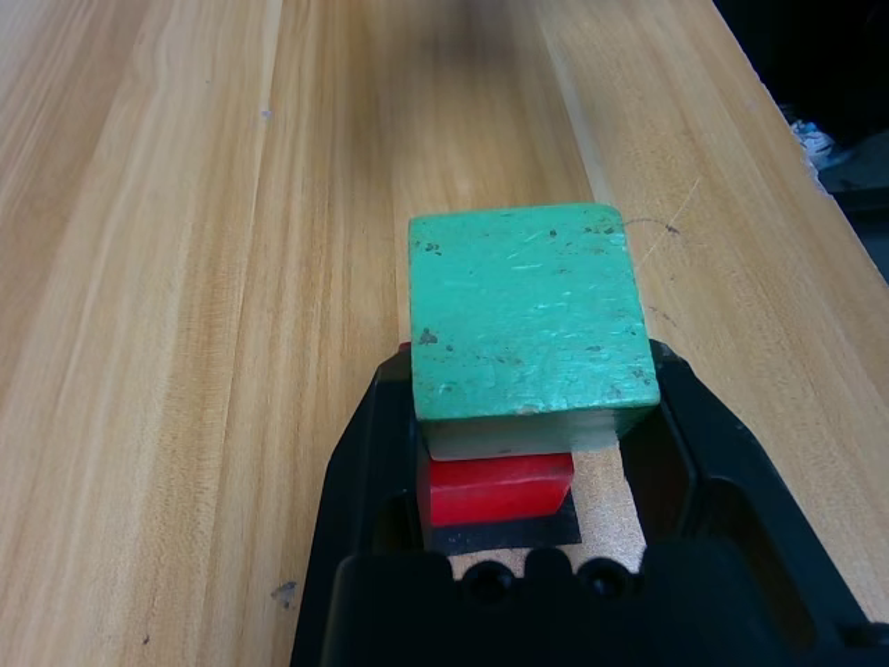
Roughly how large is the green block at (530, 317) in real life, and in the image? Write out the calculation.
Physical size ~ 4.6 cm
Endpoints: (522, 209), (540, 451)
Size in pixels = sqrt((540 - 522)**2 + (451 - 209)**2) = 243 px
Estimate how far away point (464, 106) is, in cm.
24.9
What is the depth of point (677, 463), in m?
0.083
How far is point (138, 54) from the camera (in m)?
0.283
